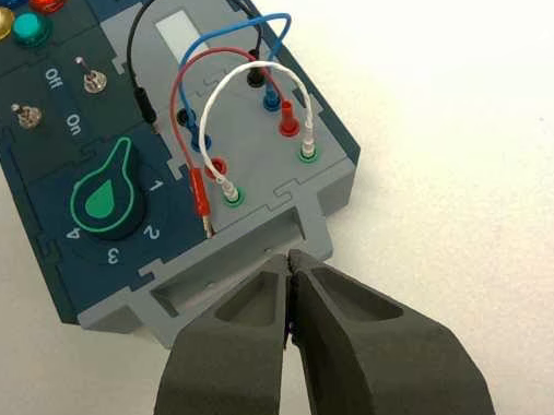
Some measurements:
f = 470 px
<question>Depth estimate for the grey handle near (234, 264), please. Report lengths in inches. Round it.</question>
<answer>13 in.</answer>
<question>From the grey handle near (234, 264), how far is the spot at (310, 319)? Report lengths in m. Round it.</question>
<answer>About 0.22 m.</answer>
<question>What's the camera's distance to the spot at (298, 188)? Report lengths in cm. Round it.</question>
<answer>That's 30 cm.</answer>
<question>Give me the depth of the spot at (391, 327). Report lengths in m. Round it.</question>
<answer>Looks like 0.09 m.</answer>
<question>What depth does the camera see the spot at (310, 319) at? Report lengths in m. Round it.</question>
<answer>0.11 m from the camera.</answer>
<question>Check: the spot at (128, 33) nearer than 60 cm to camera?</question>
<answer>Yes.</answer>
